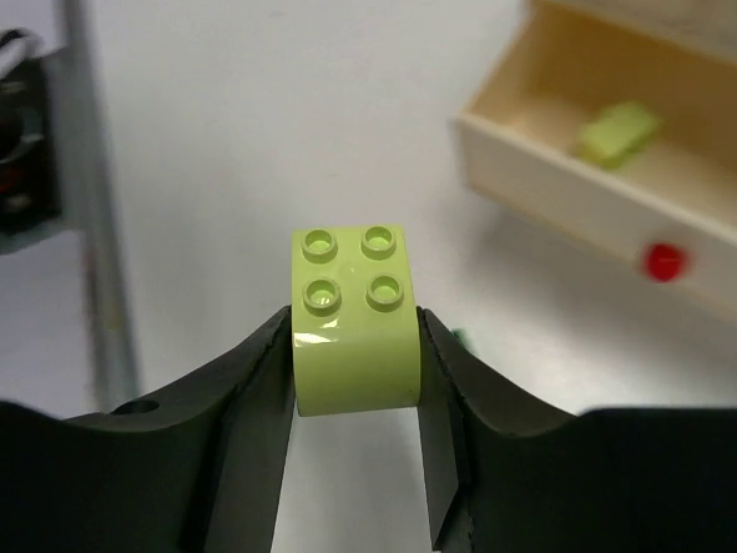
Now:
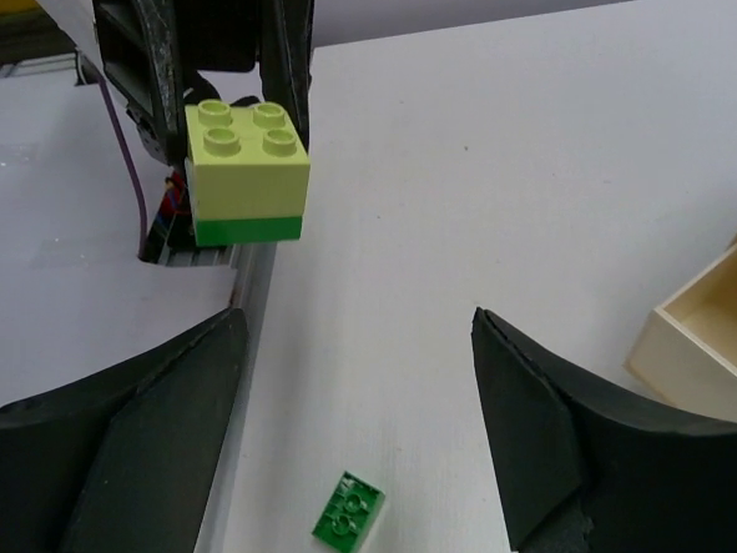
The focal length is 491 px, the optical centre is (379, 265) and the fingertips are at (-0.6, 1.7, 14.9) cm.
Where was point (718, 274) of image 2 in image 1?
[526, 55]
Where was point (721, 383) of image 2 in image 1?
[554, 177]
